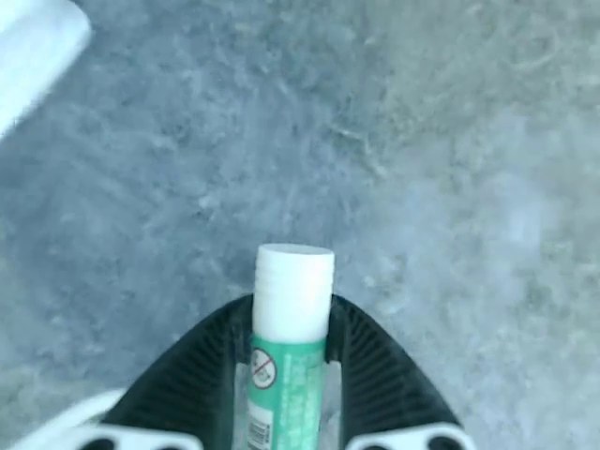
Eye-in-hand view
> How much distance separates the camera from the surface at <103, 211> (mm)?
135 millimeters
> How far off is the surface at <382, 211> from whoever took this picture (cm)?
13.6 centimeters
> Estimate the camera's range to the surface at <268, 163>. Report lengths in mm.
133 millimeters
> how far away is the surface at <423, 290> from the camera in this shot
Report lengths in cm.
14.1 centimeters
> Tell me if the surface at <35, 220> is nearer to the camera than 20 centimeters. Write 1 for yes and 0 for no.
1
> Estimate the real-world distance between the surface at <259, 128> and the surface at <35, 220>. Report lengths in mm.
78 millimeters
